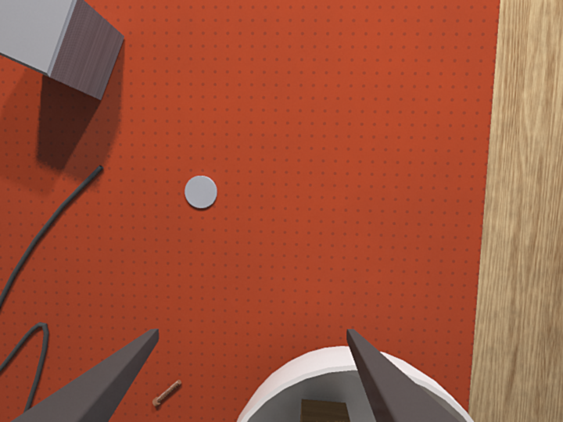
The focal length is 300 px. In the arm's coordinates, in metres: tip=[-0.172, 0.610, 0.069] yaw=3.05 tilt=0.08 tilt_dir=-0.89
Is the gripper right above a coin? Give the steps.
Coin: pixel (201, 191)
Spot straight below the gripper: (272, 266)
Error right in the image ≈ -0.057 m
Error up in the image ≈ 0.060 m
Image right, in the arm's axes = (cos(yaw), sin(yaw)) = (cos(3.05), sin(3.05)) = (-0.996, 0.091)
Image up, in the arm's axes = (-sin(yaw), cos(yaw)) = (-0.091, -0.996)
Move = error right × image right + error up × image up = -0.057 × (-0.996, 0.091) + 0.060 × (-0.091, -0.996) = (0.051, -0.065) m
New position = tip + move = (-0.172, 0.610) + (0.051, -0.065) = (-0.121, 0.545) m
Distance to move = √(0.051² + (-0.065)²) = 0.083 m
Lined up (within 0.02 m)? 0.083 ≥ 0.02, so no
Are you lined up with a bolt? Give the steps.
Bolt: pixel (166, 393)
Spot straight below the gripper: (272, 266)
Error right in the image ≈ -0.088 m
Error up in the image ≈ -0.107 m
Image right, in the arm's axes = (cos(yaw), sin(yaw)) = (cos(3.05), sin(3.05)) = (-0.996, 0.091)
Image up, in the arm's axes = (-sin(yaw), cos(yaw)) = (-0.091, -0.996)
Move = error right × image right + error up × image up = -0.088 × (-0.996, 0.091) + (-0.107) × (-0.091, -0.996) = (0.097, 0.099) m
New position = tip + move = (-0.172, 0.610) + (0.097, 0.099) = (-0.075, 0.709) m
Distance to move = √(0.097² + 0.099²) = 0.139 m
Lined up (within 0.02 m)? 0.139 ≥ 0.02, so no
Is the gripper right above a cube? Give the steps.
Cube: pixel (60, 41)
Spot straight below the gripper: (272, 266)
Error right in the image ≈ -0.129 m
Error up in the image ≈ 0.153 m
Image right, in the arm's axes = (cos(yaw), sin(yaw)) = (cos(3.05), sin(3.05)) = (-0.996, 0.091)
Image up, in the arm's axes = (-sin(yaw), cos(yaw)) = (-0.091, -0.996)
Move = error right × image right + error up × image up = -0.129 × (-0.996, 0.091) + 0.153 × (-0.091, -0.996) = (0.115, -0.164) m
New position = tip + move = (-0.172, 0.610) + (0.115, -0.164) = (-0.057, 0.446) m
Distance to move = √(0.115² + (-0.164)²) = 0.200 m
Lined up (within 0.02 m)? 0.200 ≥ 0.02, so no
